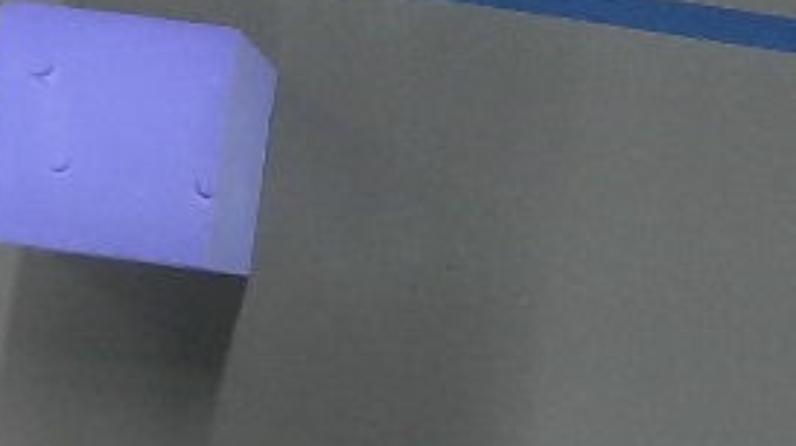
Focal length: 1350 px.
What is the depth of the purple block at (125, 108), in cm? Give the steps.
True size ≈ 5.9 cm
Edges: (105, 253), (138, 17)
Size in pixels = √((138 − 105)² + (253 − 17)²) = 238 px
Distance = focal length × true size ÷ size in pixels = 1350 × 5.9 ÷ 238 = 33.5 cm
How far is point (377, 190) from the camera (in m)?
0.39
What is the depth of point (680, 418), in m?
0.38
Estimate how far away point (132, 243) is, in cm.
33.0
